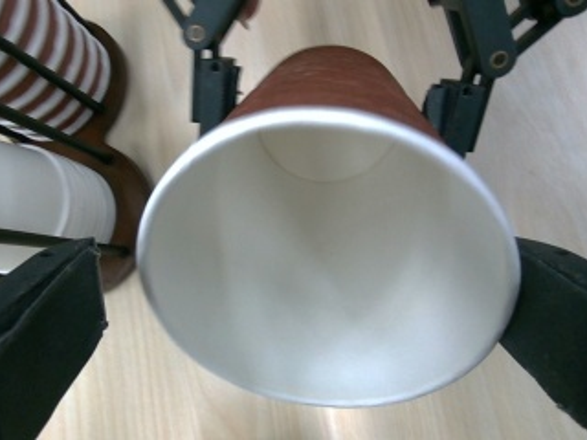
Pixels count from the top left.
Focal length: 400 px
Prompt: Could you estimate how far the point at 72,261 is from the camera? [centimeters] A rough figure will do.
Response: 7

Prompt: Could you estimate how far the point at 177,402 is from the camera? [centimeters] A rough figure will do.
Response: 24

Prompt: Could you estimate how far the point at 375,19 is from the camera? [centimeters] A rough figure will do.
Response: 25

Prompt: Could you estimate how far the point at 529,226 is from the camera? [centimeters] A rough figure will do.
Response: 22

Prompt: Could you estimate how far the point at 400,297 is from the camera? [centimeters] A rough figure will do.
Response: 10

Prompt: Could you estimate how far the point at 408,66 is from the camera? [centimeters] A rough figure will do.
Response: 24

